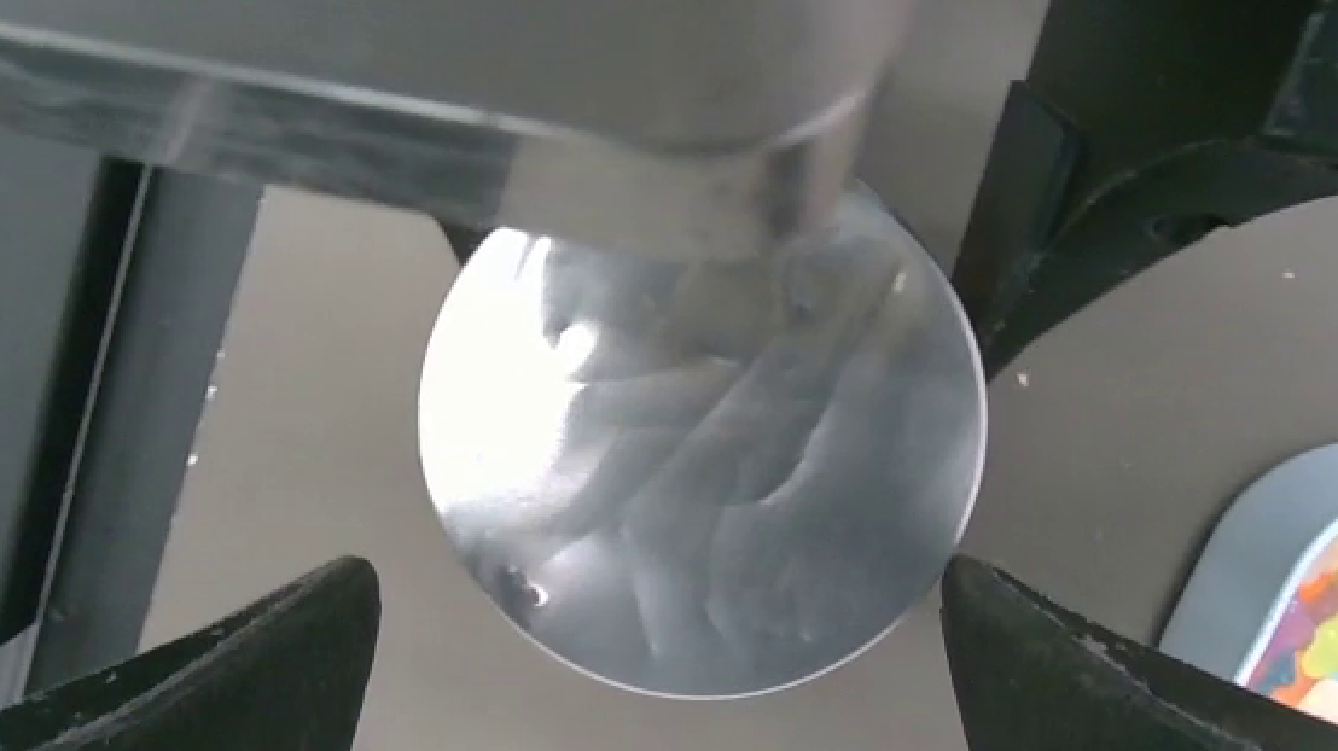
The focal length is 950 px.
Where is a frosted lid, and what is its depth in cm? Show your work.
Position in the image: (706, 493)
Opposite edges: (425, 486), (987, 422)
Size in pixels = sqrt((987 - 425)**2 + (486 - 422)**2) = 566 px
Actual size ~ 8.4 cm
Depth = focal length * actual size / size in pixels = 950 * 8.4 / 566 = 14.1 cm
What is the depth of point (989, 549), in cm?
24.5
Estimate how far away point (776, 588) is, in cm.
14.4
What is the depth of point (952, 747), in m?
0.257
